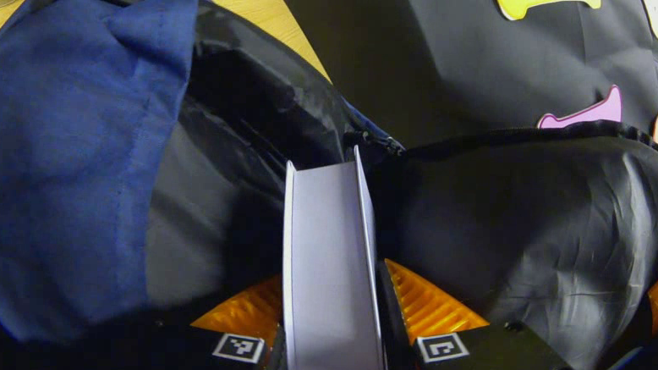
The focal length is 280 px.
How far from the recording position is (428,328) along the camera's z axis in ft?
0.271

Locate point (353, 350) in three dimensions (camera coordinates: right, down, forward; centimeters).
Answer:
(0.9, 7.4, 8.5)

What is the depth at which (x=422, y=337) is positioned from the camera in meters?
0.072

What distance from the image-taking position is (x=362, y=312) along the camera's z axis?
95 millimetres

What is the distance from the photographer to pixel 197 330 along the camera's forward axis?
7.2cm

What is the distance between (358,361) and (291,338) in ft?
0.093

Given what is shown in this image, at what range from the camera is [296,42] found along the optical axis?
33.3 centimetres

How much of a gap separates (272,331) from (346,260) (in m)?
0.046

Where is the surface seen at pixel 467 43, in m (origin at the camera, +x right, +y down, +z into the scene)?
(0.210, -0.238, 0.311)

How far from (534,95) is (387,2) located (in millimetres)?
313

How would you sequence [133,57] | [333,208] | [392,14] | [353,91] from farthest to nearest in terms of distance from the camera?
[353,91] → [392,14] → [333,208] → [133,57]

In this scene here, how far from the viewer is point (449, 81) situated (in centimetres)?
36.7

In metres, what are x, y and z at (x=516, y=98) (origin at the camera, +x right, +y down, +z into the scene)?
(0.326, -0.162, 0.357)

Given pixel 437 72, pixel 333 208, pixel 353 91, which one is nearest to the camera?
pixel 333 208

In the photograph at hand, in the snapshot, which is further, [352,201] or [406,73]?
[406,73]

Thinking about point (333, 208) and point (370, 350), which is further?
point (333, 208)

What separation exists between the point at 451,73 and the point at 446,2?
131 mm

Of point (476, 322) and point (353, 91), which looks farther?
point (353, 91)

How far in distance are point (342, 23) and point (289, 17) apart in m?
0.083

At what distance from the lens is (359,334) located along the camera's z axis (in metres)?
0.090

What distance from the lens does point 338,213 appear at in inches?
4.90

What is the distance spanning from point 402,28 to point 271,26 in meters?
0.190

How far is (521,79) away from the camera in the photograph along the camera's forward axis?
1.084 feet
